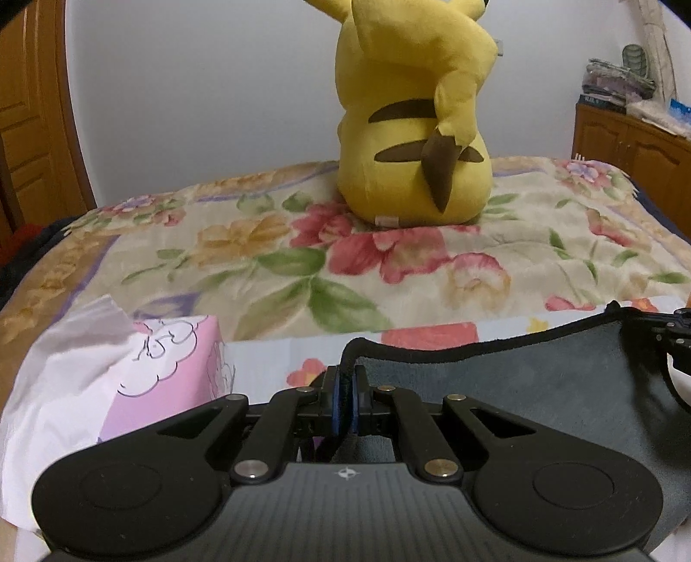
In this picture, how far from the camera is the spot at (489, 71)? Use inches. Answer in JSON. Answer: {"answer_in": 12}
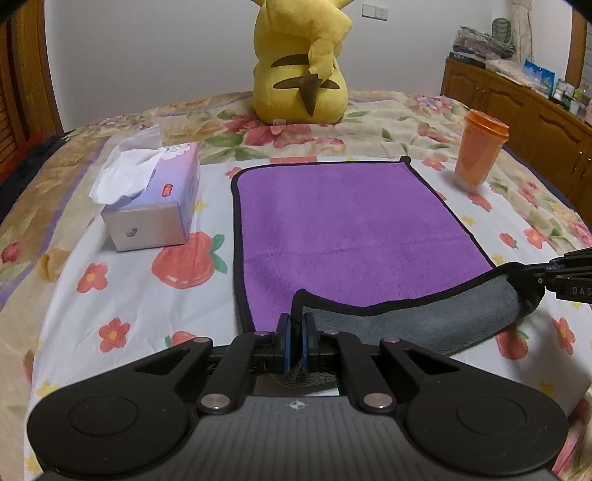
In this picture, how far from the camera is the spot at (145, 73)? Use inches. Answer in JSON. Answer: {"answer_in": 44}
